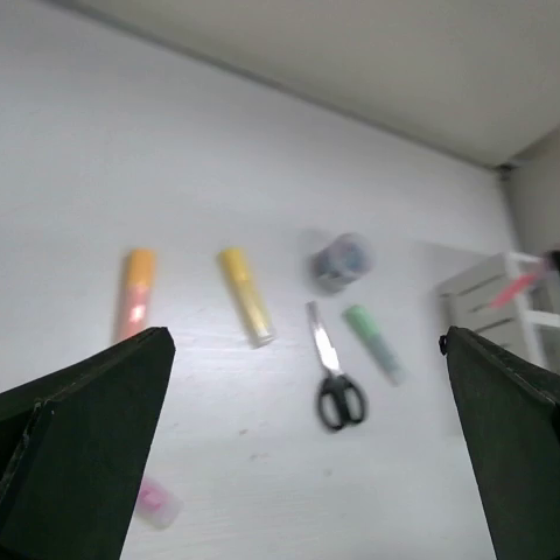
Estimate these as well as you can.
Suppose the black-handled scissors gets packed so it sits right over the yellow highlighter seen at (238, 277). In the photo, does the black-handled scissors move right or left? Left.
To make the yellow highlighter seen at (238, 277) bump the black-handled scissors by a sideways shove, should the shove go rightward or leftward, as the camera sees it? Rightward.
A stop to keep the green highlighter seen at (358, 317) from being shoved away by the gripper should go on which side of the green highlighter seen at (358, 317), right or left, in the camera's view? Right.
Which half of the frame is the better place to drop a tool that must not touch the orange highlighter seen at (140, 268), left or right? Right.
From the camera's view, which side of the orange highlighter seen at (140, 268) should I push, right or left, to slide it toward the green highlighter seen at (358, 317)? Left.
